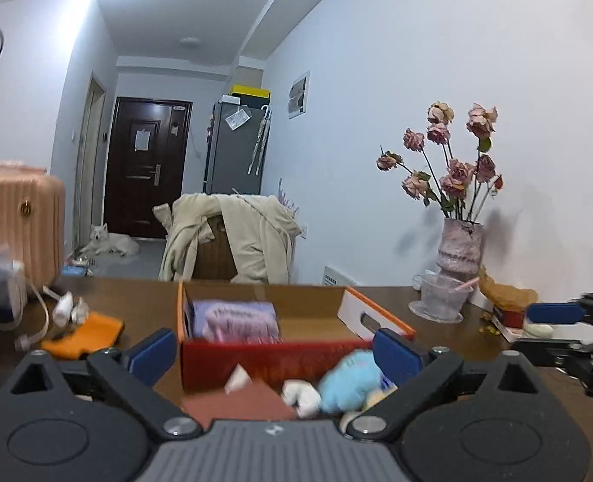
[request] How far does the spot at pixel (105, 120) lie from the point of view of this shot?
A. 3.7 meters
B. 2.4 meters
[reply] A
[request] How far does the spot at pixel (262, 78) lie from the point of view of this shot?
A. 3.5 meters
B. 9.4 meters
C. 5.8 meters
D. 2.1 meters
[reply] A
[request] How far does the spot at pixel (319, 59) lie from the point of view of this shot?
A. 4.0 meters
B. 2.1 meters
[reply] B
[request] How far does the spot at pixel (488, 313) lie from the point of view of this shot?
A. 0.8 meters
B. 0.4 meters
[reply] A
[request] How far does the spot at pixel (526, 213) lie from the point of view of this shot?
A. 0.7 meters
B. 0.1 meters
C. 0.2 meters
D. 0.4 meters
[reply] A
[request] How far does the spot at pixel (275, 33) lie from the point of view of this shot?
A. 4.1 meters
B. 6.1 meters
C. 2.8 meters
[reply] C
